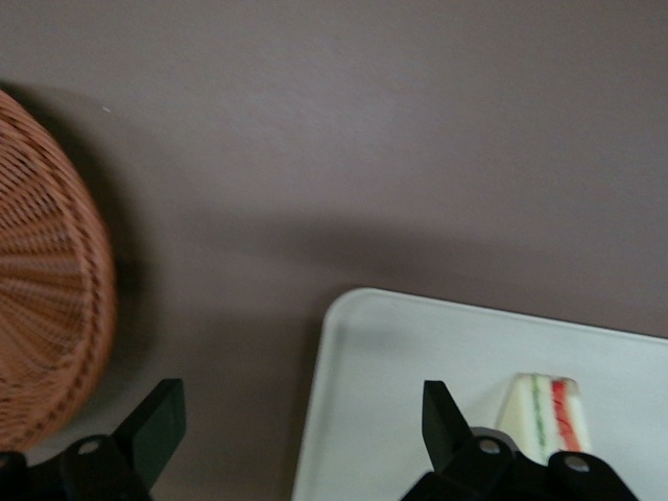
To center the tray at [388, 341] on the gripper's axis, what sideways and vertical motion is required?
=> It's 5.5 centimeters right and 4.3 centimeters down in the gripper's frame.
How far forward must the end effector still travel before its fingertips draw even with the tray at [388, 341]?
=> About 15.6 centimeters, forward only.
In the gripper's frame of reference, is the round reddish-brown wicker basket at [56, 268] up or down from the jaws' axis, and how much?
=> Approximately 1.9 centimeters up.
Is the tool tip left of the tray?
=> Yes
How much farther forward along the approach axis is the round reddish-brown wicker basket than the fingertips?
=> 14.4 centimeters or so.
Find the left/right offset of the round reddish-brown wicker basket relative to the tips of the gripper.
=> It's 19.7 centimeters left.
